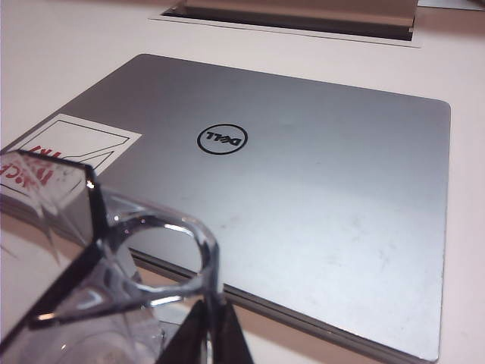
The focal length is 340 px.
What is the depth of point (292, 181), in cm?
23.4
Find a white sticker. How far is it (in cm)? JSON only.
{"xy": [71, 138], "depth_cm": 28.3}
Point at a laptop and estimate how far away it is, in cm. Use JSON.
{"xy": [315, 180], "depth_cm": 23.4}
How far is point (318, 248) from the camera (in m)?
0.195
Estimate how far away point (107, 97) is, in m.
0.327
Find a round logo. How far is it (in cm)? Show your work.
Pixel: (220, 139)
Endpoints: (197, 139), (247, 139)
Size in the image = 247 - 197 = 50 px
Actual size ≈ 4.0 cm
Depth = focal length * actual size / size in the image = 340 * 4.0 / 50 = 27.2 cm
